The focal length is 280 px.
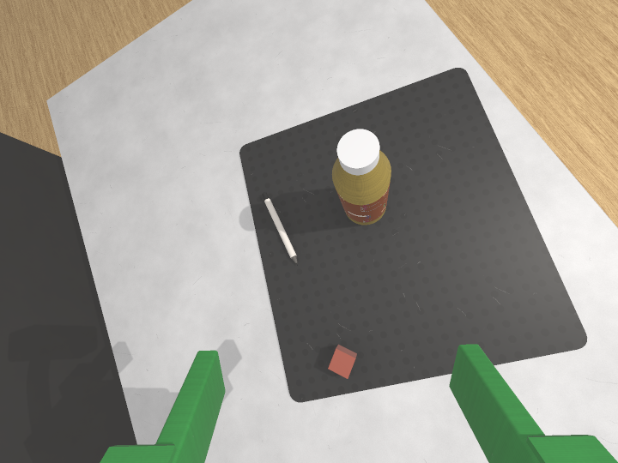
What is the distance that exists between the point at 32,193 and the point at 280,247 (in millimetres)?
517

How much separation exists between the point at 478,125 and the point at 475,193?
8.2 centimetres

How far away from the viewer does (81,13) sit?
1.47m

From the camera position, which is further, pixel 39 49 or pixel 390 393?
pixel 39 49

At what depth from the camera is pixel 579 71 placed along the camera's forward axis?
2.892 feet

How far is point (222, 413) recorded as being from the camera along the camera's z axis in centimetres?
33.8

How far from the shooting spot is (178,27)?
46.8cm

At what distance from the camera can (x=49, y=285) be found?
18.66 inches

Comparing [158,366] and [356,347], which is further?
[158,366]

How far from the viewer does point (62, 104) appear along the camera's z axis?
497 mm

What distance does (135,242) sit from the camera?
41.0cm

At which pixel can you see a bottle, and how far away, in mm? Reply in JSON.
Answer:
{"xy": [361, 177], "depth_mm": 217}

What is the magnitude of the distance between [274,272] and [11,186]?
0.52 m

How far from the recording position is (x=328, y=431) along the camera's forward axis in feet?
1.01

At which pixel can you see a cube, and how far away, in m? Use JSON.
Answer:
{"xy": [342, 361], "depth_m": 0.296}

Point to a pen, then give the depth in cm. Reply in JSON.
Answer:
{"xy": [280, 227], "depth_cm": 35.4}

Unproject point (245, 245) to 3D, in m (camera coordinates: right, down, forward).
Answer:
(-0.084, 0.019, 0.371)

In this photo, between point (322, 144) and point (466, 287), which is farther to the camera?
point (322, 144)

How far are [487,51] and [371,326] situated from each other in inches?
43.27

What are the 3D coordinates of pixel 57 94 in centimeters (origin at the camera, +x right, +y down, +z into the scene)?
(-44.6, -24.3, 50.4)
